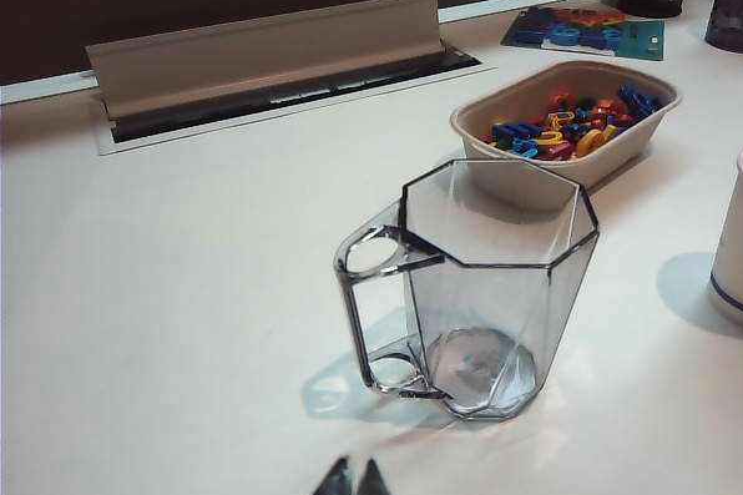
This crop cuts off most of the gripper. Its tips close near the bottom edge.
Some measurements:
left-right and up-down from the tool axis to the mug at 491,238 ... 4.7 centimetres to the right / 4.5 centimetres down
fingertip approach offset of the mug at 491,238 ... 17.6 centimetres
